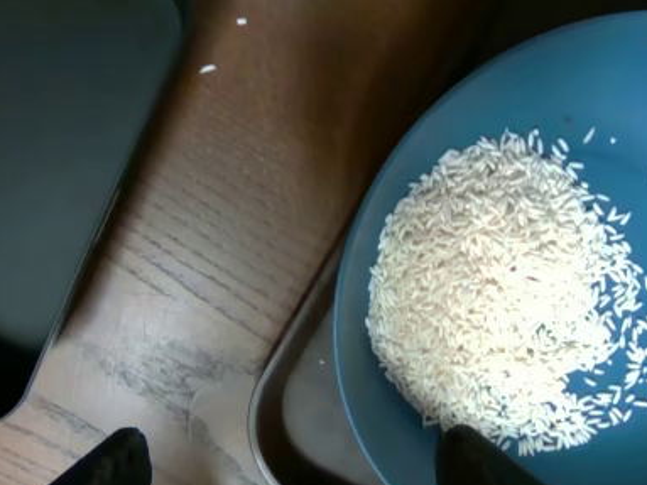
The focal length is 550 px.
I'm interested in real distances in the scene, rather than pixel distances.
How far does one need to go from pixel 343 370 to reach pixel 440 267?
64 millimetres

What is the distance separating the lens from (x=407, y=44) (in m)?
0.219

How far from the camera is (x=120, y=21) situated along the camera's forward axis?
208mm

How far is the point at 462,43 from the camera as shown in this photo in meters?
0.221

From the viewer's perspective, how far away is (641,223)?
0.234m

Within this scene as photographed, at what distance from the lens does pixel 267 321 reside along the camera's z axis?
0.769ft

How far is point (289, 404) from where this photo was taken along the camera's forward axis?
24.0 centimetres

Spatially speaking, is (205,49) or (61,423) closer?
(205,49)

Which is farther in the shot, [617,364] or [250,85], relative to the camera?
[617,364]

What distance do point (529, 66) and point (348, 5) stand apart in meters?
0.072

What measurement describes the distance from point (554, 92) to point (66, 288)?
0.208 metres

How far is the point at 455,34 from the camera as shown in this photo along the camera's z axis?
0.721 ft

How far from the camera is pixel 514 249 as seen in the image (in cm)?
22.5

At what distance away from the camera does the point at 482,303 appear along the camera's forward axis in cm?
22.8

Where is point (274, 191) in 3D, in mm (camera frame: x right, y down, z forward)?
(-21, -21, 225)

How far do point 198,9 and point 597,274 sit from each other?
0.193 meters

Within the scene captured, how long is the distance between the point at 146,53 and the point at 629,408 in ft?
0.834

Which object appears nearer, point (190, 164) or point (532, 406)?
point (190, 164)

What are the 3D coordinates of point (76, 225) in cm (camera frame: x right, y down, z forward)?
(-10.1, -0.7, 21.9)

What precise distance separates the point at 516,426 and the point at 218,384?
0.435ft

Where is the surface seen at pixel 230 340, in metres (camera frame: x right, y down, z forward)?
(-0.041, 0.042, 0.235)
